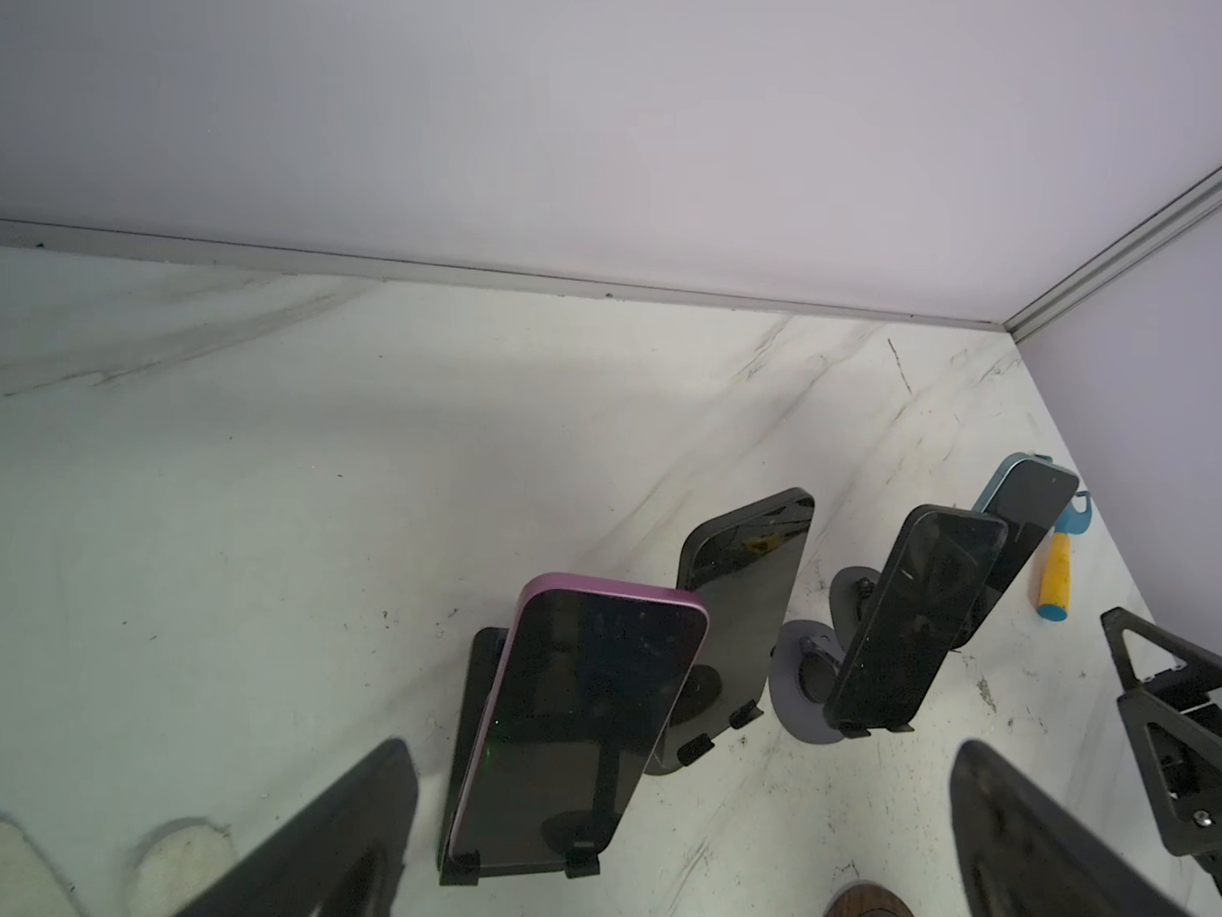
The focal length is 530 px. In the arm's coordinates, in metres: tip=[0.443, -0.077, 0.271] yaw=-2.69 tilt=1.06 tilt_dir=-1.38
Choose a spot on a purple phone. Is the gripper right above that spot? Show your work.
Purple phone: pixel (585, 723)
Spot straight below the gripper: (526, 789)
Gap right in the image ~ 0.015 m
Gap up in the image ~ 0.022 m
Image right, in the arm's axes = (cos(yaw), sin(yaw)) = (cos(-2.69), sin(-2.69)) = (-0.900, -0.436)
Image up, in the arm's axes = (-sin(yaw), cos(yaw)) = (0.436, -0.900)
Move = gap right * image right + gap up * image up = 0.015 * (-0.900, -0.436) + 0.022 * (0.436, -0.900) = (-0.004, -0.026) m
New position = tip + move = (0.443, -0.077) + (-0.004, -0.026) = (0.439, -0.103) m
Distance to move = sqrt((-0.004)**2 + (-0.026)**2) = 0.026 m
Lined up (within 0.02 m)? 0.026 >= 0.02, so no
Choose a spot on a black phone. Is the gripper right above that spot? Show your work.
Black phone: pixel (743, 627)
Spot straight below the gripper: (526, 789)
Gap right in the image ~ 0.086 m
Gap up in the image ~ 0.063 m
Image right, in the arm's axes = (cos(yaw), sin(yaw)) = (cos(-2.69), sin(-2.69)) = (-0.900, -0.436)
Image up, in the arm's axes = (-sin(yaw), cos(yaw)) = (0.436, -0.900)
Move = gap right * image right + gap up * image up = 0.086 * (-0.900, -0.436) + 0.063 * (0.436, -0.900) = (-0.050, -0.094) m
New position = tip + move = (0.443, -0.077) + (-0.050, -0.094) = (0.393, -0.171) m
Distance to move = sqrt((-0.050)**2 + (-0.094)**2) = 0.106 m
Lined up (within 0.02 m)? 0.106 >= 0.02, so no
